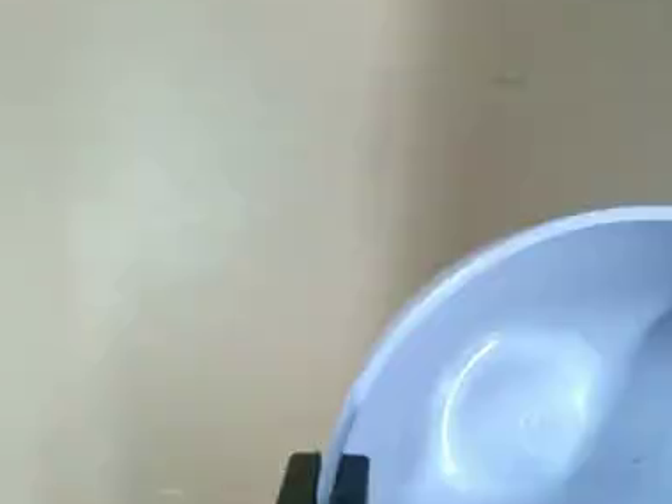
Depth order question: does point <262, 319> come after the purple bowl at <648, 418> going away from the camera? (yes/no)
Yes
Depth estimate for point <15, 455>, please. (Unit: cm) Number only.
34.5
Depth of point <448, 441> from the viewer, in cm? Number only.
18.1
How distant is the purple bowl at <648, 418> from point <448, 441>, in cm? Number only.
5.3
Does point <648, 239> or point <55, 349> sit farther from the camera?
point <55, 349>
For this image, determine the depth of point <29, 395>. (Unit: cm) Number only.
33.3
